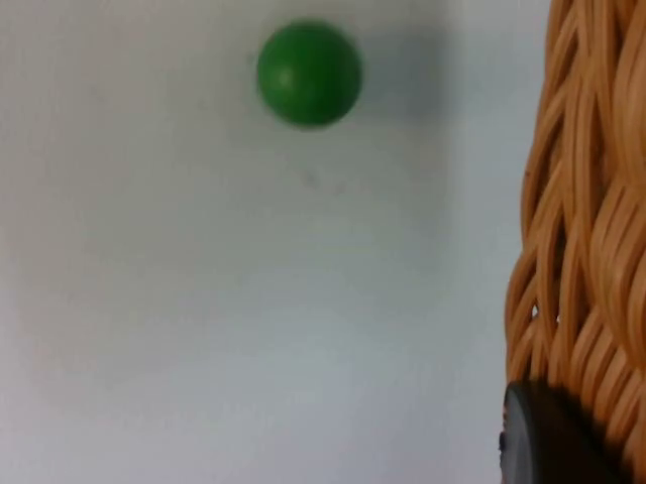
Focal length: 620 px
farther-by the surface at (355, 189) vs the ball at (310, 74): 2 in.
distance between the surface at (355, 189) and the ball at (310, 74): 3 in.
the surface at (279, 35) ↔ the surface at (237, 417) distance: 7 in.
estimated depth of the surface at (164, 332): 11 in.
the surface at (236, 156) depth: 11 in.
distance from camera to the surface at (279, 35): 10 in.
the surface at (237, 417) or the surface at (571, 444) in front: The surface at (571, 444).
